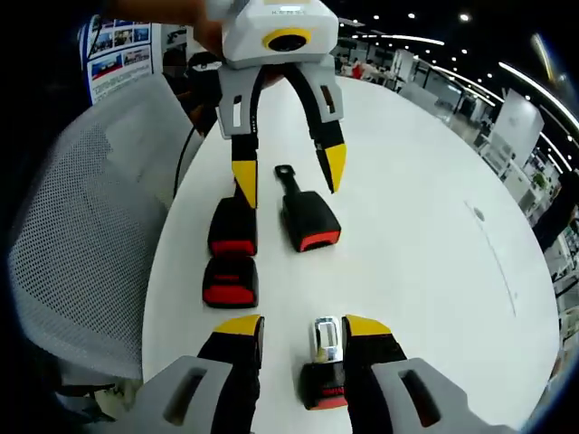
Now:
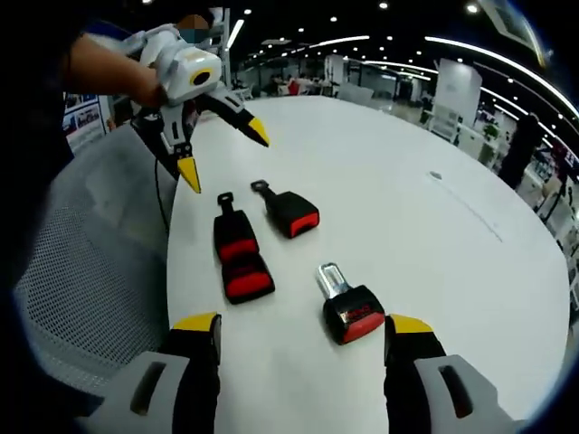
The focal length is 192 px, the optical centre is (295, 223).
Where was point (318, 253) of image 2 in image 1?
[323, 279]
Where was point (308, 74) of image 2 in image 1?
[374, 62]
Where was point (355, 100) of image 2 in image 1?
[417, 102]
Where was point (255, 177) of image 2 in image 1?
[283, 161]
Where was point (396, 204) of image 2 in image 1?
[430, 240]
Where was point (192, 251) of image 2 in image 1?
[189, 230]
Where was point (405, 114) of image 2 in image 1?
[462, 131]
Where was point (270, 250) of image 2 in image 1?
[270, 254]
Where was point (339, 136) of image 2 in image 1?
[391, 136]
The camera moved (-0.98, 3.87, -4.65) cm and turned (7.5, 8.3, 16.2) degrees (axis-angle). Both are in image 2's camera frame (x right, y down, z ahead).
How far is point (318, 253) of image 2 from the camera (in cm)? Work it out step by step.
Match in image 1: (323, 279)
Lens distortion: small
Without the rotation = (323, 279) rotated by (-7.5, -8.3, -16.2) degrees = (314, 299)
Parallax in y = 299 - 253 = 46 px
Pixels from centre = 299 - 223 = 76 px
Depth = (focal length * move down - pixels from centre * move ahead) / parallax = (192 * 3.87 - 76 * (-4.65)) / 46 = (743.04 - (-353.4)) / 46 = 1096.44 / 46 = 23.8 cm
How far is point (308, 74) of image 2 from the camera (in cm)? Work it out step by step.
Match in image 1: (374, 62)
Lens distortion: too large to triangulate
Depth by eye ~ 411.9 cm
